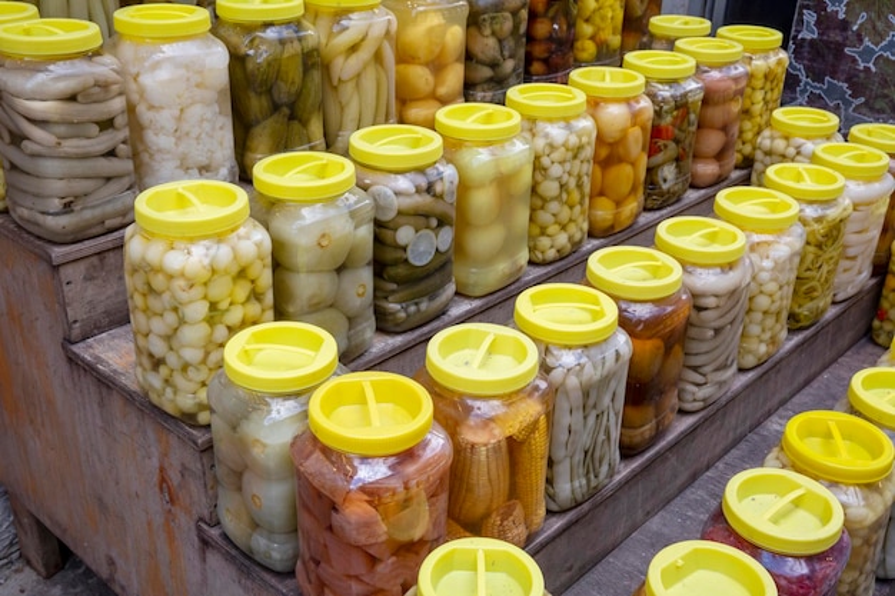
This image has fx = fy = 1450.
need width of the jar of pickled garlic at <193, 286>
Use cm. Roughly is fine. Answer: It's about 15 centimetres across.
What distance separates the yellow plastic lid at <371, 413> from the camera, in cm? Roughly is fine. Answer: Roughly 132 centimetres from the viewpoint.
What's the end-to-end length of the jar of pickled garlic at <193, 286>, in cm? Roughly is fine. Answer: Maybe 23 centimetres.
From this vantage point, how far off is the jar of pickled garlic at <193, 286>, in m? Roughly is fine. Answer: It's 1.40 metres away.
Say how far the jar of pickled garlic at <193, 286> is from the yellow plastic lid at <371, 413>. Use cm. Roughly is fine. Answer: Roughly 23 centimetres in a straight line.
